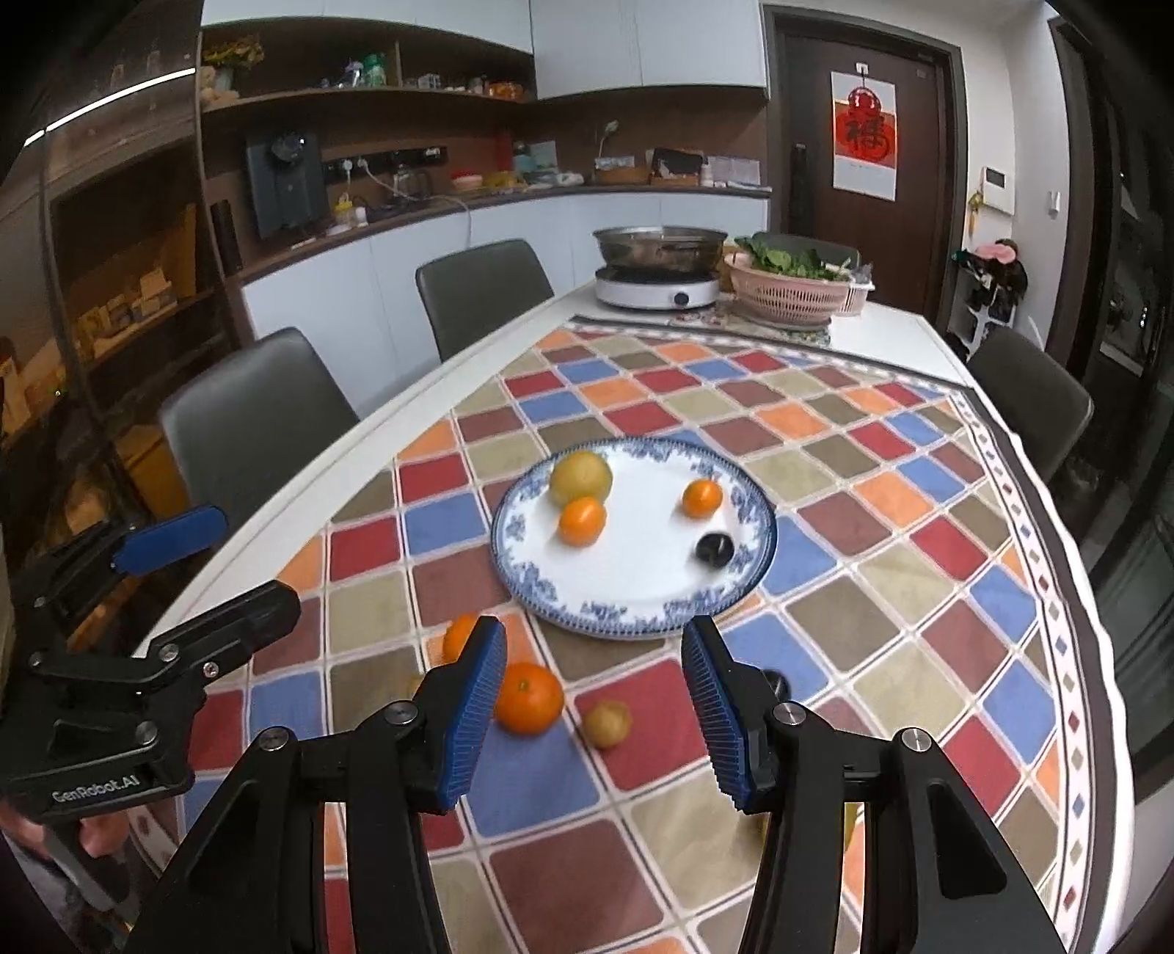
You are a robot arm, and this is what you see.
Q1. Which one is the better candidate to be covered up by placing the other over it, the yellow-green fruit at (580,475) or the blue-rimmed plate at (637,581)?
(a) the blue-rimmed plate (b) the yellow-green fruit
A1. (b) the yellow-green fruit

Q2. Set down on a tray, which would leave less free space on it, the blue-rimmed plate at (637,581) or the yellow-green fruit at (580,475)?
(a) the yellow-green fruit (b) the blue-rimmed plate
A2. (b) the blue-rimmed plate

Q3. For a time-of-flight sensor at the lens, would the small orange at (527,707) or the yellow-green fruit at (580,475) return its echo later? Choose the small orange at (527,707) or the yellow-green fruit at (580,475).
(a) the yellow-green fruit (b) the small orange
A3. (a) the yellow-green fruit

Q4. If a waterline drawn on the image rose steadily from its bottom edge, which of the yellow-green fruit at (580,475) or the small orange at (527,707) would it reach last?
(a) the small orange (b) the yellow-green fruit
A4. (b) the yellow-green fruit

